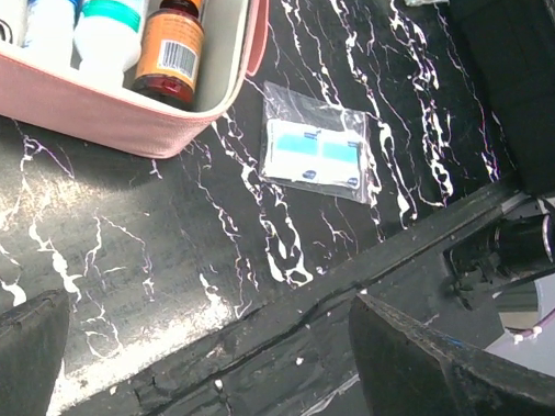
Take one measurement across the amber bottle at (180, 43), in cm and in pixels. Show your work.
Real size ≈ 4.2 cm
Opposite edges: (143, 37), (202, 47)
Size in the image = √((202 − 143)² + (47 − 37)²) = 60 px
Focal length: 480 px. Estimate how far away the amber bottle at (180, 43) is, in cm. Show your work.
Depth = focal length × real size ÷ size in the image = 480 × 4.2 ÷ 60 = 33.6 cm
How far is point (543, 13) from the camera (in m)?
0.49
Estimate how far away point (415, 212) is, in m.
0.49
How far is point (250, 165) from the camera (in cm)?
40.3
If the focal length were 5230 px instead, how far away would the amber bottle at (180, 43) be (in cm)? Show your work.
Depth = focal length × real size ÷ size in the image = 5230 × 4.2 ÷ 60 = 366.1 cm
